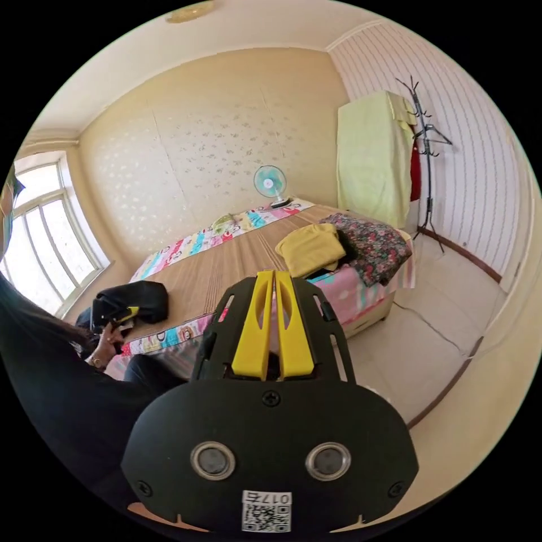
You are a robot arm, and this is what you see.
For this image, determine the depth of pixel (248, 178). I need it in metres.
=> 1.669
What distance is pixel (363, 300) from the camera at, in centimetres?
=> 63.0
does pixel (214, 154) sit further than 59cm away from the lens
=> Yes
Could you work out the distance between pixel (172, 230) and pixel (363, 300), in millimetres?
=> 2180
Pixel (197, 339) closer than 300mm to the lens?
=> No
